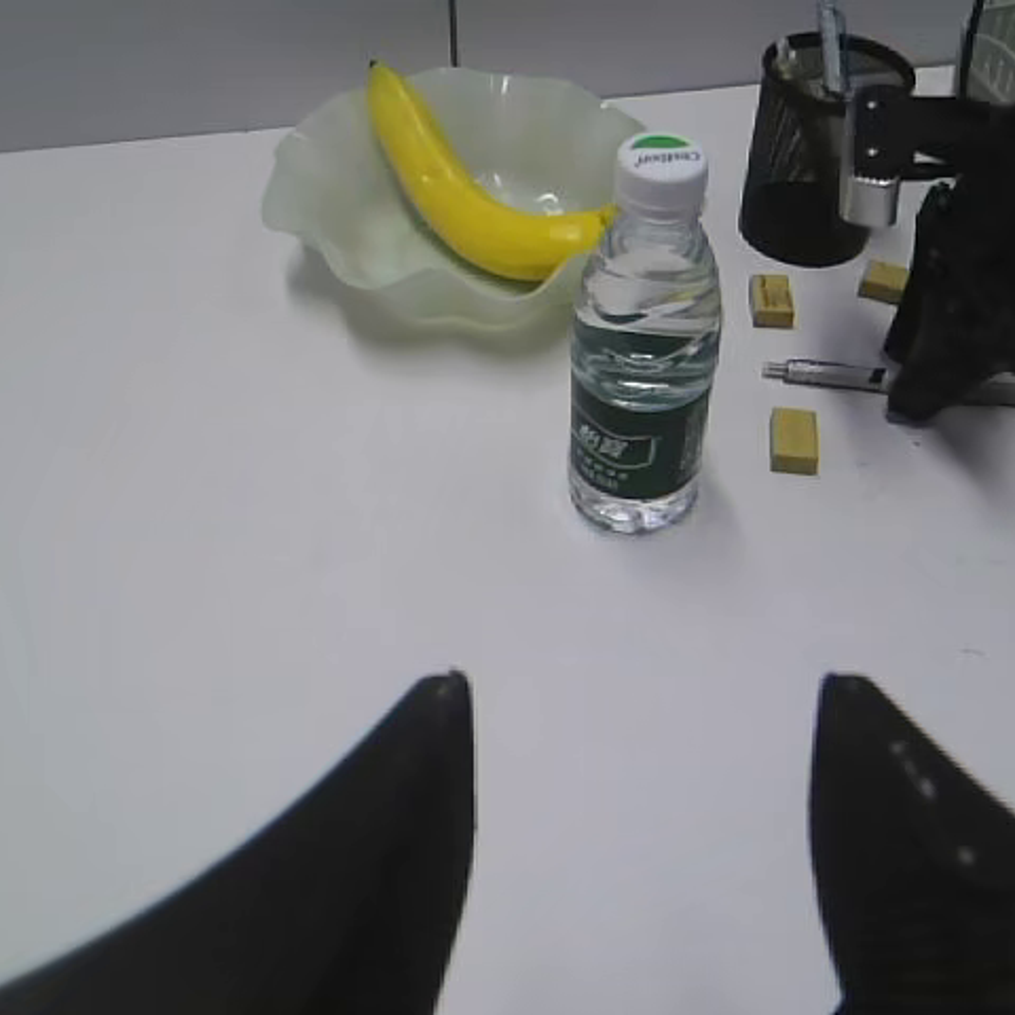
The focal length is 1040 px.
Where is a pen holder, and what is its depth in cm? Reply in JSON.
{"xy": [789, 206], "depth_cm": 58.0}
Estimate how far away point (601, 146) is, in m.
0.610
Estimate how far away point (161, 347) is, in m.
0.520
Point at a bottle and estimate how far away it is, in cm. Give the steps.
Pixel: (648, 307)
Edges: (573, 325), (718, 341)
Span in pixels = sqrt((718 - 573)^2 + (341 - 325)^2) = 146 px
Real span ≈ 5.5 cm
Distance = focal length * real span / span in pixels = 1040 * 5.5 / 146 = 39.2 cm
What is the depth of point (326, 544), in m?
0.441
